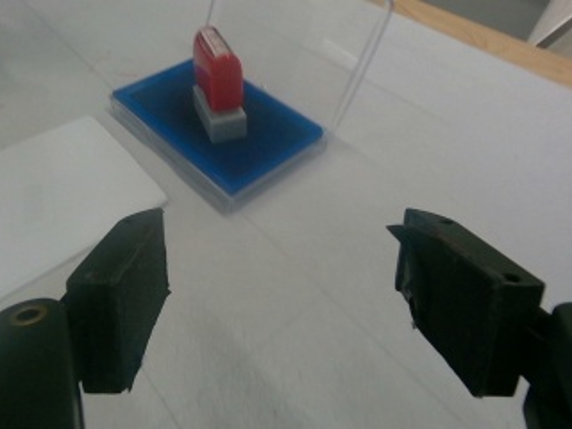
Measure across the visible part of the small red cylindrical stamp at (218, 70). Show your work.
Physical size ≈ 5.3 cm
Edge pixels: (209, 25), (226, 109)
Size in pixels = √((226 − 209)² + (109 − 25)²) = 86 px
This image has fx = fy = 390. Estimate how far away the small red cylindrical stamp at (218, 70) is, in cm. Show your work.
Depth = focal length × physical size ÷ size in pixels = 390 × 5.3 ÷ 86 = 24.0 cm
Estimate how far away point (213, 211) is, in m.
0.232
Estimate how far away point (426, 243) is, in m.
0.087
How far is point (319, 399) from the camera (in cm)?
16.8
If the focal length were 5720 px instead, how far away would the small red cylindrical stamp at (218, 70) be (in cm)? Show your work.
Depth = focal length × physical size ÷ size in pixels = 5720 × 5.3 ÷ 86 = 352.5 cm
